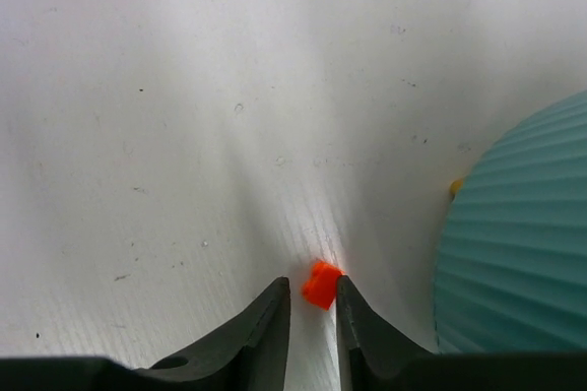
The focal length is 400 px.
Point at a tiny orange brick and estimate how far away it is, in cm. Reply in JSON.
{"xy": [322, 285], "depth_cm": 15.2}
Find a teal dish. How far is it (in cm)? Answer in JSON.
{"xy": [538, 251], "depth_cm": 9.1}
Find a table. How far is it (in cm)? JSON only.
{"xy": [153, 129], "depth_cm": 13.9}
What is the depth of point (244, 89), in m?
0.145
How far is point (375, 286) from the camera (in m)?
0.160
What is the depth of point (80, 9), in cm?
13.2
